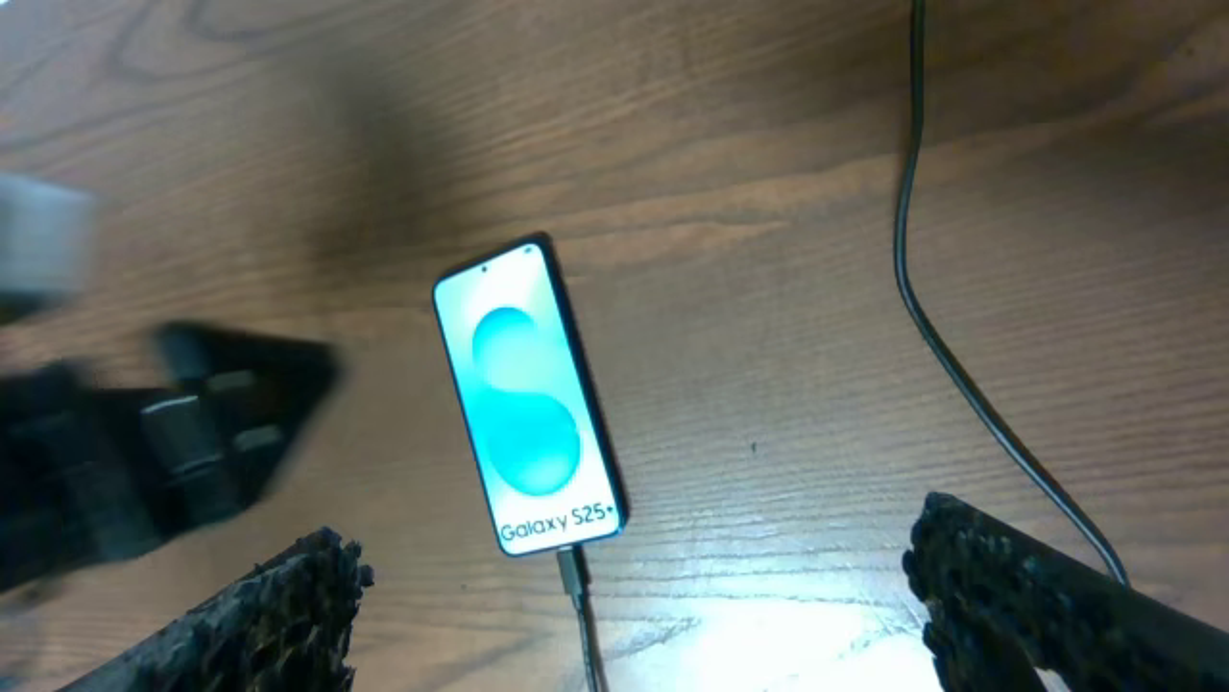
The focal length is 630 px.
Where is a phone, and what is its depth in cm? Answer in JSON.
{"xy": [540, 441], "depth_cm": 32.6}
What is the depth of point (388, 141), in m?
0.373
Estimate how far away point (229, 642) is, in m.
0.065
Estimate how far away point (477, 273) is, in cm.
34.0
